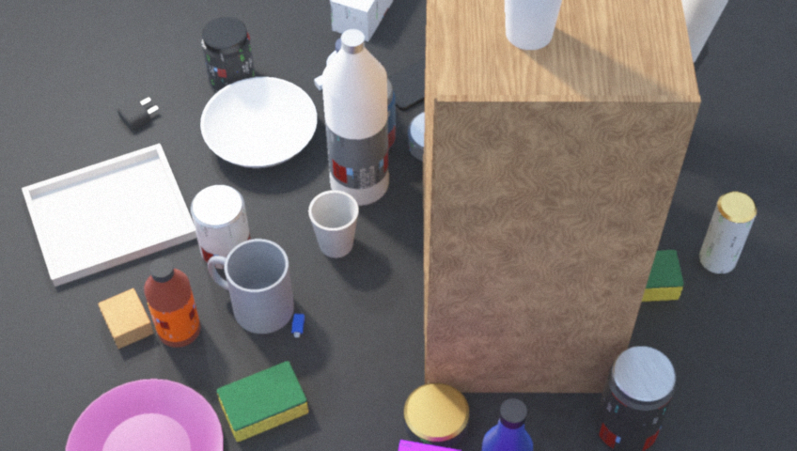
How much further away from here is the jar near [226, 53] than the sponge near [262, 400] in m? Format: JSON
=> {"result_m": 0.27}
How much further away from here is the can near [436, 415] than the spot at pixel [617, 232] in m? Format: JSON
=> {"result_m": 0.25}
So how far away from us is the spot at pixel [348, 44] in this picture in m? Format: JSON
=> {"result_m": 1.61}
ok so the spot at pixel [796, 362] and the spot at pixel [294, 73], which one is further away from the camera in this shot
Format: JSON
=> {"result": "spot at pixel [294, 73]"}
